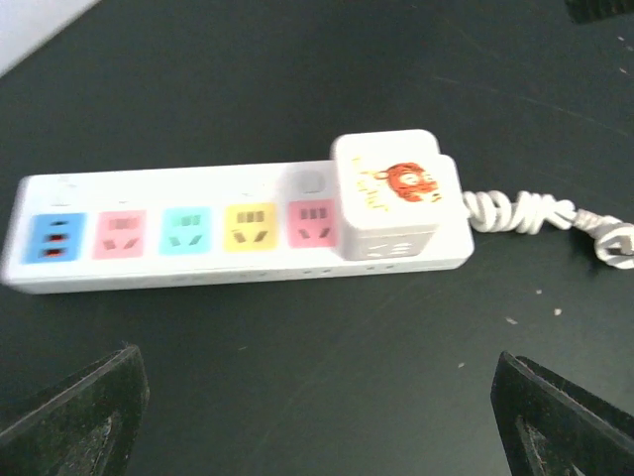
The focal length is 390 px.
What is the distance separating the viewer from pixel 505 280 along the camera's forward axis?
0.272m

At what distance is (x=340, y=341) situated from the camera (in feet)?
0.837

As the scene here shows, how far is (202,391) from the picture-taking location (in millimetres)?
242

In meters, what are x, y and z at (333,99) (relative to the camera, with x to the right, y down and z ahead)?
(0.013, -0.120, 0.329)

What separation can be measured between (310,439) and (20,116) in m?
0.341

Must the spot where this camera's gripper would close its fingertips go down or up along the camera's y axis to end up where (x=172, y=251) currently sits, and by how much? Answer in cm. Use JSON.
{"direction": "up", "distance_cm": 2.7}

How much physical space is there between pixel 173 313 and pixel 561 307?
265mm

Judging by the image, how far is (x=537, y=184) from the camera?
30.2 centimetres

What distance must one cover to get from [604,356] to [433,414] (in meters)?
0.123

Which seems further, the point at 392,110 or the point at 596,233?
the point at 392,110

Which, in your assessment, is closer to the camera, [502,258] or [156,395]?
[156,395]

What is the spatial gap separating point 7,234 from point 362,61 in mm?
314

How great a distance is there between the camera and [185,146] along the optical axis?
310 mm

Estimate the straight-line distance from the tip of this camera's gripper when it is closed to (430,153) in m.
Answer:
0.149

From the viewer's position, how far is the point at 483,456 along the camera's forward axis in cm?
23.1

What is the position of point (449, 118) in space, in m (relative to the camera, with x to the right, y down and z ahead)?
(0.110, -0.102, 0.324)

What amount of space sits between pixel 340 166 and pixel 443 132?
0.506ft

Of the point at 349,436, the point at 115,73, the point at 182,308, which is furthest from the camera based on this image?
the point at 115,73

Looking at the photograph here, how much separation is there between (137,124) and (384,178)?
227mm

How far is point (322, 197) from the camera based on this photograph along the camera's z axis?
261mm

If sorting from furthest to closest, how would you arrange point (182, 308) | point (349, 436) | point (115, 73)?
point (115, 73) > point (182, 308) > point (349, 436)

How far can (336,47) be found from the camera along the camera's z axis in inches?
13.84

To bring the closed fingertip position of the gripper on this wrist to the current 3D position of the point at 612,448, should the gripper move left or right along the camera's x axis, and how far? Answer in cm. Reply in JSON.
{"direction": "right", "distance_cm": 4.3}

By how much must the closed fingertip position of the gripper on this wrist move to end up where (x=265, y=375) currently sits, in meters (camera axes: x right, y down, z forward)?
(-0.034, 0.052, 0.151)

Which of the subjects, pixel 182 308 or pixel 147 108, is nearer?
pixel 182 308

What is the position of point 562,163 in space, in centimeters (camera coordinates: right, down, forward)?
(19.6, -6.3, 30.9)

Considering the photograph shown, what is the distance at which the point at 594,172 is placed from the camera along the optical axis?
0.307 m
